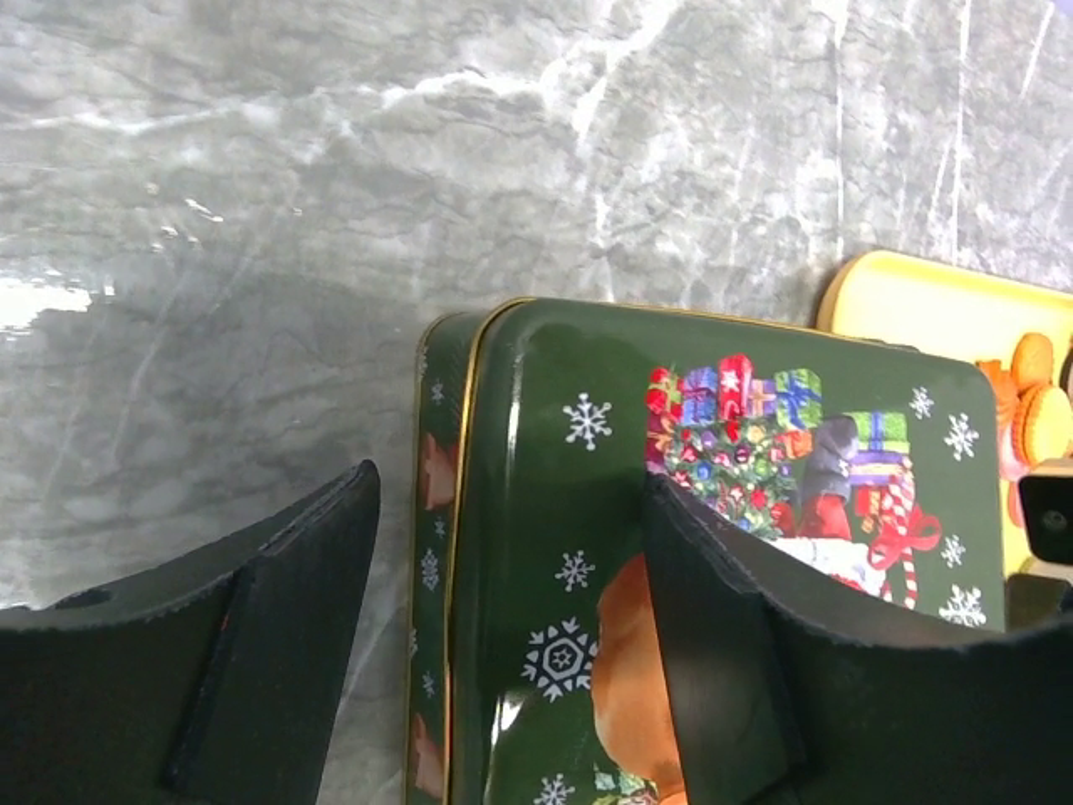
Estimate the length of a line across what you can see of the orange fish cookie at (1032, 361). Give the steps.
True span ≈ 3.0 cm
Opposite edges: (1032, 332), (1032, 384)
Span in the image = 384 − 332 = 52 px
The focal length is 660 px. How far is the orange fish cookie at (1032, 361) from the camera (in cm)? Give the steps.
Distance = focal length × true span / span in the image = 660 × 3.0 / 52 = 38.1 cm
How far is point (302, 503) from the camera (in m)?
0.12
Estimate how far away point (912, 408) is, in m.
0.19
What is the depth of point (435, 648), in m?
0.16
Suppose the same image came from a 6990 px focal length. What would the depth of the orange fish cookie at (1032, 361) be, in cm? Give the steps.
Distance = focal length × true span / span in the image = 6990 × 3.0 / 52 = 403.3 cm
